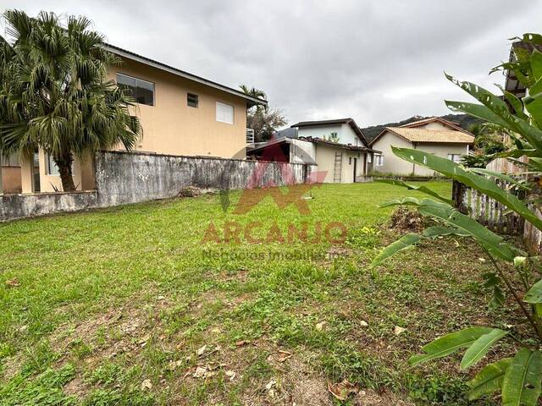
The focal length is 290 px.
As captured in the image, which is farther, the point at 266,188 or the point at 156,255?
the point at 266,188

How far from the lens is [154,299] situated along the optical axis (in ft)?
9.91

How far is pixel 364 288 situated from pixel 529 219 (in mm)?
2015

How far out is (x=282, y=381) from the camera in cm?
187

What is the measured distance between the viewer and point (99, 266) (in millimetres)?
4059

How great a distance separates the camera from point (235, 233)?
577 centimetres

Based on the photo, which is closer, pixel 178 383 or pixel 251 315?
pixel 178 383

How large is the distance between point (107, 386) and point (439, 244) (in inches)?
186

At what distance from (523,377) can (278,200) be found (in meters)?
9.32

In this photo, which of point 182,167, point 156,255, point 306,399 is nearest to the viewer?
point 306,399

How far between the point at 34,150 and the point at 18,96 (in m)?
1.48

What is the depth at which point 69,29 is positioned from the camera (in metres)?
7.86

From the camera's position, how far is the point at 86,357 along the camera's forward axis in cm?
221

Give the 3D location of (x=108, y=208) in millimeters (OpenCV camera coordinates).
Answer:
(-4959, 168, 8805)

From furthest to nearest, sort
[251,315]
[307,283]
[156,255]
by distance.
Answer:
[156,255] > [307,283] > [251,315]

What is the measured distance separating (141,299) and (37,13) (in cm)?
879

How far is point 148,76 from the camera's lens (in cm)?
1191

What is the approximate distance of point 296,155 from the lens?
68.1 ft

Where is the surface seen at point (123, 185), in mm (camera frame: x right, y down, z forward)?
(-4824, -567, 9398)

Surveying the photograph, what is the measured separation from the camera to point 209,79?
13.8m

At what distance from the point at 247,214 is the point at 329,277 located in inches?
178

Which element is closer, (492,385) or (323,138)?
(492,385)

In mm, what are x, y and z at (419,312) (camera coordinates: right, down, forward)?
(1329, 980, 2574)
